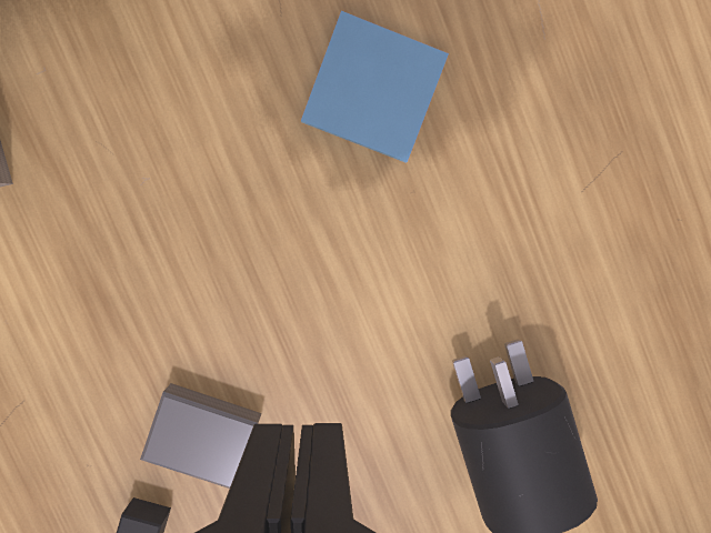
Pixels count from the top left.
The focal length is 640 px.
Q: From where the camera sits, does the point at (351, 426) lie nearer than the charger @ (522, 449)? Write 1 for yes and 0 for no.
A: 0
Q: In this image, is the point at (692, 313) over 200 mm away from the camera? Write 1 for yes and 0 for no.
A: 1
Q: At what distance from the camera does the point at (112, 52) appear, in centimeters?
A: ~25.1 cm
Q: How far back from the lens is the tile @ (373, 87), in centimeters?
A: ~25.0 cm
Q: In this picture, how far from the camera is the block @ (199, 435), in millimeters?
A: ~250 mm
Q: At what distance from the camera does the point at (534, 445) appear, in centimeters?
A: ~22.4 cm
